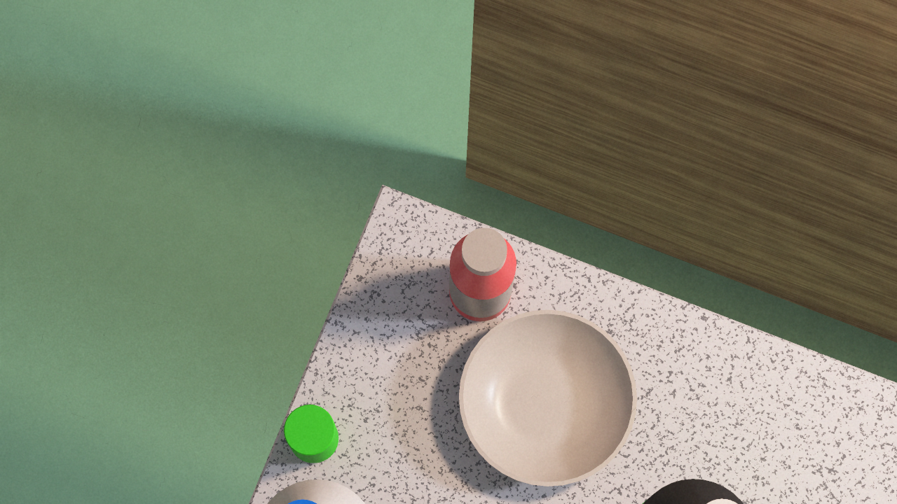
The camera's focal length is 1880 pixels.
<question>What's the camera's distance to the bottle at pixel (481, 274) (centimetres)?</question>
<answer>125 cm</answer>
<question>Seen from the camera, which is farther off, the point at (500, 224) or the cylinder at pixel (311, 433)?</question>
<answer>the point at (500, 224)</answer>
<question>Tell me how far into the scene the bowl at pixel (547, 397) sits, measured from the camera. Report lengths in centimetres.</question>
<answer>135 cm</answer>
